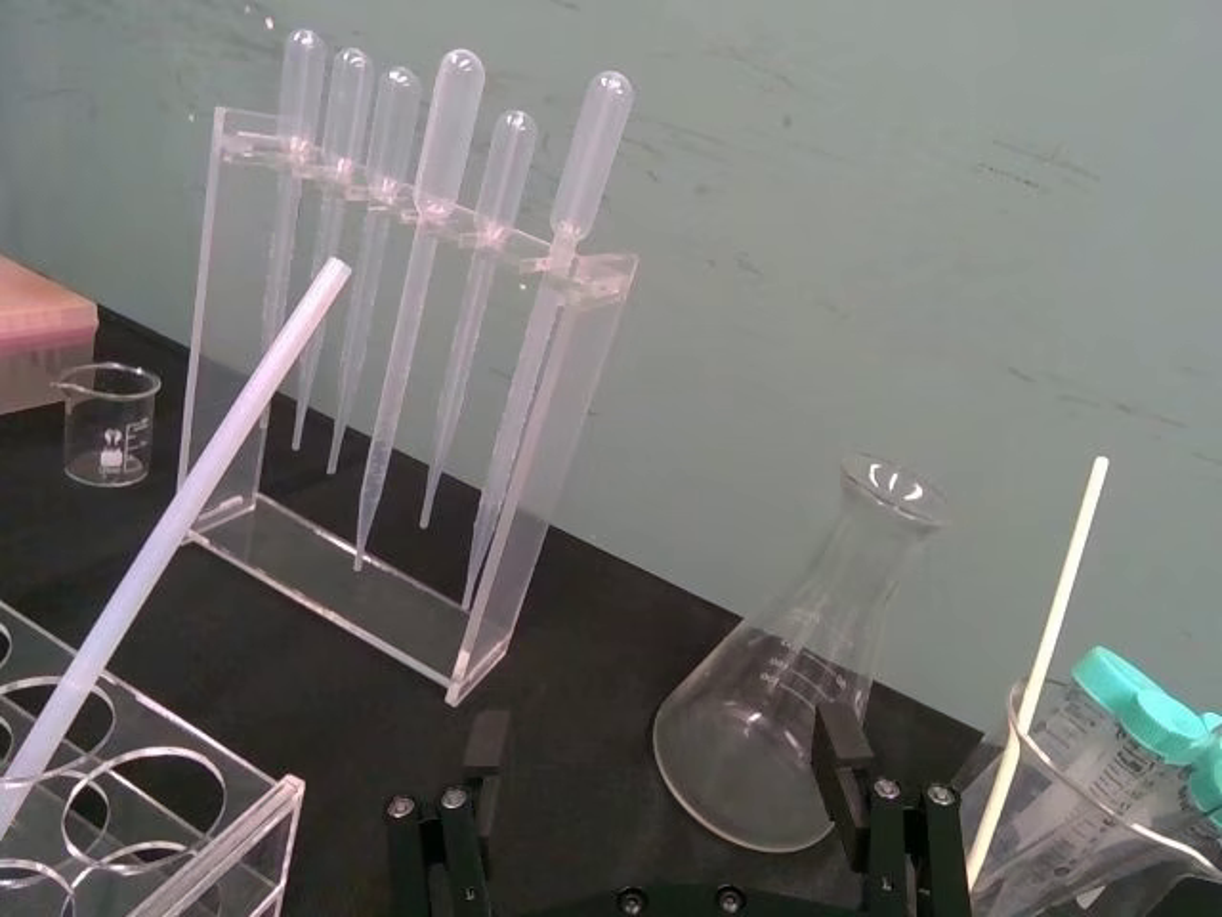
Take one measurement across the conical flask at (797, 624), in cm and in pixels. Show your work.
Real size ≈ 15.5 cm
Edges: (720, 835), (860, 455)
Size in the image = √((860 - 720)² + (835 - 455)²) = 405 px
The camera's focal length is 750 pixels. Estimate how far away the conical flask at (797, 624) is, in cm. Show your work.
Distance = focal length · real size / size in the image = 750 · 15.5 / 405 = 28.7 cm
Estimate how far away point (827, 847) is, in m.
0.303
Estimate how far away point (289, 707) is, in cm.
28.0
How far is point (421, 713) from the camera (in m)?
0.298
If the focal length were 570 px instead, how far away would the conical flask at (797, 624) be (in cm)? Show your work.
Distance = focal length · real size / size in the image = 570 · 15.5 / 405 = 21.8 cm
